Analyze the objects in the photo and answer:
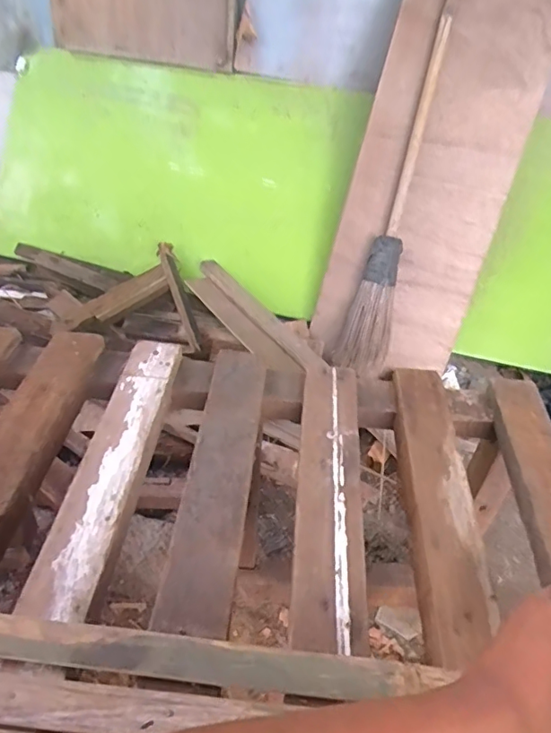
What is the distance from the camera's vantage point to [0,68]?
1.644 metres

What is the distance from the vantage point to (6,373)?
0.605 meters

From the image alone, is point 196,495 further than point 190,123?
No

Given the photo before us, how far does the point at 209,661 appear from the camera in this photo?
374 mm

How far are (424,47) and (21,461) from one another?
108.8cm

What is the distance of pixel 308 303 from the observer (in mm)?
1406

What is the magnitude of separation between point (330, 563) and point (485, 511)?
0.370 m

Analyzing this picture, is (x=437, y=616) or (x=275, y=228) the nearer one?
(x=437, y=616)

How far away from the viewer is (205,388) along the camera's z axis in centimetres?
61.3

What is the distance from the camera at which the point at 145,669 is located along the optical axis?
367mm

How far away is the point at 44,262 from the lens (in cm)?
132.4

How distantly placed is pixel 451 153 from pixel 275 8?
525mm

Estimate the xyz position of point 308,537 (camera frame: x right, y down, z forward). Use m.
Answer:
(0.028, 0.148, 0.462)

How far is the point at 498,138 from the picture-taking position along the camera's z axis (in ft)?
3.660

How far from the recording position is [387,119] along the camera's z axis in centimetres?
112.6

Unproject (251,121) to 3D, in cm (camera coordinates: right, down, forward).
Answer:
(-5.9, -61.1, 132.6)

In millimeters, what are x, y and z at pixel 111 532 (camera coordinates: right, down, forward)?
(-139, 141, 453)

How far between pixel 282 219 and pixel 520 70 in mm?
595

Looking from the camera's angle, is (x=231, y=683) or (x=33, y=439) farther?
(x=33, y=439)

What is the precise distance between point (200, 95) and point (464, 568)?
50.84 inches

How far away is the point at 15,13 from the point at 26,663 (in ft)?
6.257

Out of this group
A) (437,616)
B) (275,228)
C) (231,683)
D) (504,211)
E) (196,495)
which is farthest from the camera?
(275,228)

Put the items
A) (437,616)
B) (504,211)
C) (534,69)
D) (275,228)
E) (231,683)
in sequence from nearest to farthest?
(231,683)
(437,616)
(534,69)
(504,211)
(275,228)
